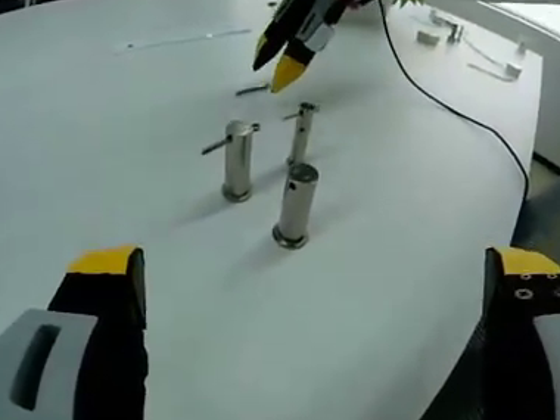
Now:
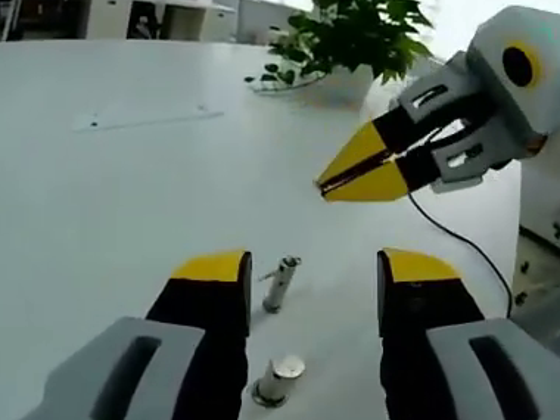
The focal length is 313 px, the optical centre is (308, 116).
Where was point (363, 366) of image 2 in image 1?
[385, 217]
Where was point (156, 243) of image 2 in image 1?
[193, 119]
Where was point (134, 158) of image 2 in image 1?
[171, 64]
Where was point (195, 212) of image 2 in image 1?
[227, 96]
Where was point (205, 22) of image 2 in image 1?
out of view
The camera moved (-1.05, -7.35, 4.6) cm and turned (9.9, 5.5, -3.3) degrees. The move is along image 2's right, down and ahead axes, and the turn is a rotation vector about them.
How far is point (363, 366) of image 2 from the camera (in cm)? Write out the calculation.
Same point in image 1: (385, 217)
Lens distortion: too large to triangulate
Depth by eye ≈ 19.2 cm
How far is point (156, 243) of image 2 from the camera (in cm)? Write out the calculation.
Same point in image 1: (193, 119)
Lens distortion: too large to triangulate
Depth by eye ≈ 25.6 cm
